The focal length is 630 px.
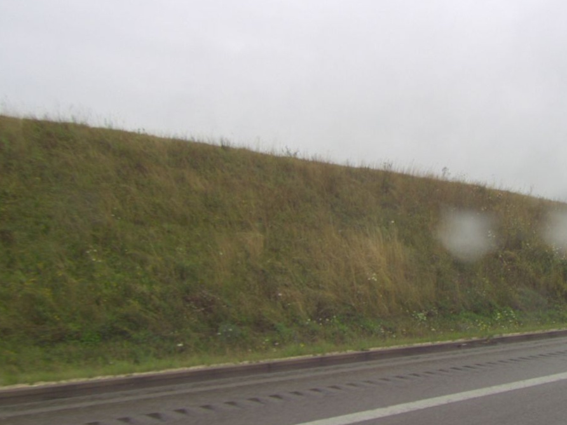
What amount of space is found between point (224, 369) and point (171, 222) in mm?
6707

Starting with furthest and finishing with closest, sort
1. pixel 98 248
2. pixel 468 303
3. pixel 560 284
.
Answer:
pixel 560 284, pixel 468 303, pixel 98 248

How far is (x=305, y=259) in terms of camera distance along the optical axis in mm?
15857

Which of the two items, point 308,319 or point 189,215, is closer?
point 308,319

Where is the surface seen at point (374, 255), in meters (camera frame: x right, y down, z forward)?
(2.49, 1.12, 16.93)

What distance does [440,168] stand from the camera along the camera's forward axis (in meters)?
26.1

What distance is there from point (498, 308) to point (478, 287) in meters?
0.82

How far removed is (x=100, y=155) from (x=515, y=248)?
1411cm

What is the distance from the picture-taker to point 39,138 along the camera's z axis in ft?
53.5

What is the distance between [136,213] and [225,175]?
4.03 metres

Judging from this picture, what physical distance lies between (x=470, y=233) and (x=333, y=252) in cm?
772

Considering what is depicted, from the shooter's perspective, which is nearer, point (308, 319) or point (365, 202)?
point (308, 319)

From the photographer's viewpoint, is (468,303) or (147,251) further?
(468,303)

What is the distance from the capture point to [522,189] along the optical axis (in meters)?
29.3

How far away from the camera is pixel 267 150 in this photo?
69.8 feet

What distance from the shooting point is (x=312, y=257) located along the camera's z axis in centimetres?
1593

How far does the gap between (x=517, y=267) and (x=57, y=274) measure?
14.6 m

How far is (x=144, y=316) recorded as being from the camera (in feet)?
38.7

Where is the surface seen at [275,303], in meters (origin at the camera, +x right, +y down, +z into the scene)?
(-0.15, 1.92, 13.78)

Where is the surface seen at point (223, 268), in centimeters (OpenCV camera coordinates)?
(-129, 120, 1398)

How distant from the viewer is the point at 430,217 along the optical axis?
2120cm

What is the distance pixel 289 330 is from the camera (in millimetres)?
13019

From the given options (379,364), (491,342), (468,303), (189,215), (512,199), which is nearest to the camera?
(379,364)
